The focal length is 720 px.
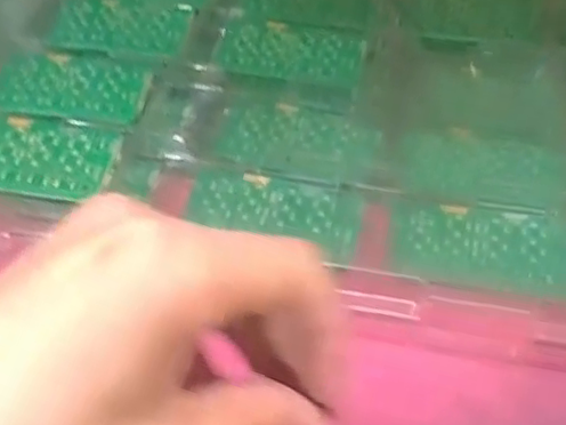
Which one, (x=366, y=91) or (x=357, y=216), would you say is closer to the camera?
(x=357, y=216)

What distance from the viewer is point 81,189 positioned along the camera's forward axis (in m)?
0.372

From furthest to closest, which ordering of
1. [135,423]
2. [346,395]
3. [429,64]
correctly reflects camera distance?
[429,64] > [346,395] > [135,423]

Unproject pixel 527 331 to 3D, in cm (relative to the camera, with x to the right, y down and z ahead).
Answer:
(11.3, 5.5, 33.2)

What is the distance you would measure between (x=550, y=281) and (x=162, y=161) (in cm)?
21.4

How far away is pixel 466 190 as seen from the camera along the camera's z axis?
0.394m

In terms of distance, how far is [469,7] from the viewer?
0.514 m

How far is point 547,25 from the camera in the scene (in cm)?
50.0

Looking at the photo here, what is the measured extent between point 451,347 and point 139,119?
0.218m

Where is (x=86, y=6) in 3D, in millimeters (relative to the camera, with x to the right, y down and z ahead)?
(-135, -141, 491)

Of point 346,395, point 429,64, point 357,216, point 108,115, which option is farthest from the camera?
point 429,64

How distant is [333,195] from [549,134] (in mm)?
143

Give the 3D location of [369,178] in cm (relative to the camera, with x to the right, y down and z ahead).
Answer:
(4.8, -1.9, 39.8)

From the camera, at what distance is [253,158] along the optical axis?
1.358ft

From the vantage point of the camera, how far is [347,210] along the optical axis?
38.0cm

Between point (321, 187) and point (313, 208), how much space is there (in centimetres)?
1.6

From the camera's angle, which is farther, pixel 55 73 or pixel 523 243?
pixel 55 73

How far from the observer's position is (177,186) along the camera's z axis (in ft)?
1.292

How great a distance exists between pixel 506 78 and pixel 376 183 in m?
0.133

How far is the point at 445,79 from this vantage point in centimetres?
45.7

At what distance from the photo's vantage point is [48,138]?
1.281 ft

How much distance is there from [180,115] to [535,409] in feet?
0.825
